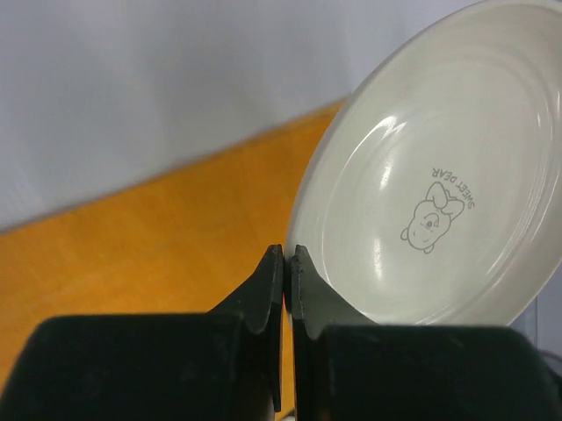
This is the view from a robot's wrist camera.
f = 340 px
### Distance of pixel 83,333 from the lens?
Approximately 1.3 inches.

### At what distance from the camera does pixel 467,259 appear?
The depth is 8.4 inches.

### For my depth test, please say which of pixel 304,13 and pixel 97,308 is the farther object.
Pixel 304,13 is the farther one.

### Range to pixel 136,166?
9.4 inches or so.

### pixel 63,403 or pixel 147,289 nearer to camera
It looks like pixel 63,403 is nearer.

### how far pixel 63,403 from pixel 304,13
roughly 13.1 inches

